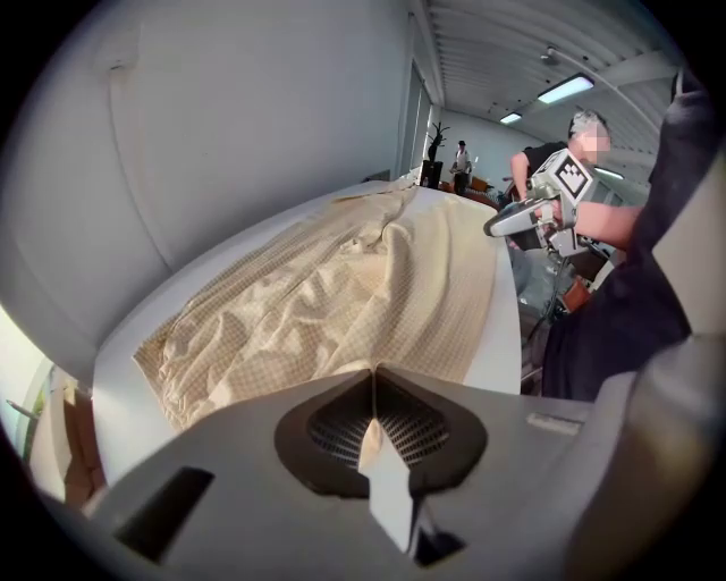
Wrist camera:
**Give a pixel on the cloth, and its distance along the optical axis in mm.**
[339, 306], 206 millimeters

**Which is nearer to the camera, would you say: the surface at [471, 191] or the surface at [368, 378]?**
The surface at [368, 378].

